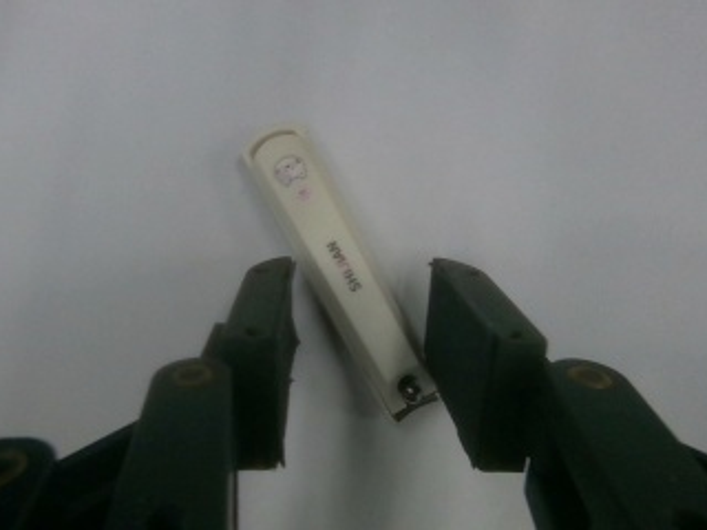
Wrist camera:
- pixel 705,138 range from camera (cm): 12
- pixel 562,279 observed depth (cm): 12
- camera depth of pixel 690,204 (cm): 12
